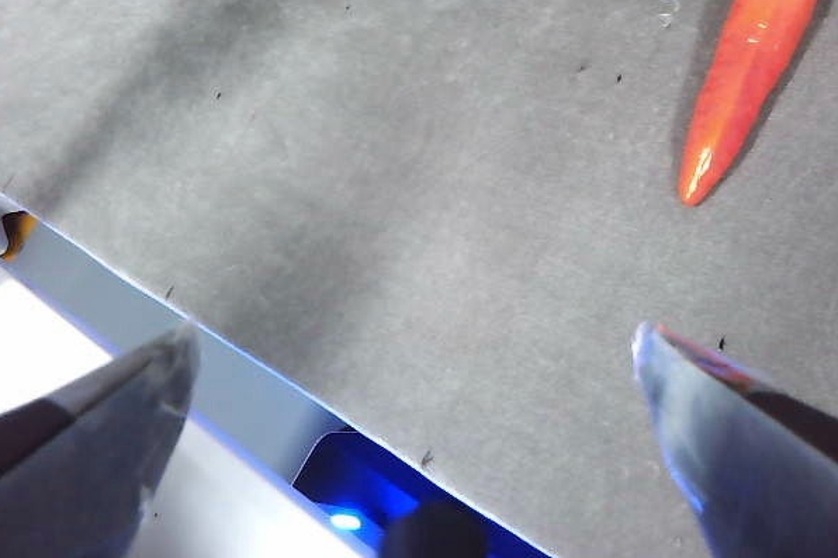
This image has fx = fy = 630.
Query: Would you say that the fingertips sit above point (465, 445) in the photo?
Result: Yes
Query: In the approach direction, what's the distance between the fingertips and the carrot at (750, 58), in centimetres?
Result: 22.1 centimeters
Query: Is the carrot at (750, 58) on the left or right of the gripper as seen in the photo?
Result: Right
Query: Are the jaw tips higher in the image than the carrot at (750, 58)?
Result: No
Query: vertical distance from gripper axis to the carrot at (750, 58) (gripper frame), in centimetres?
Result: 3.1 centimeters up
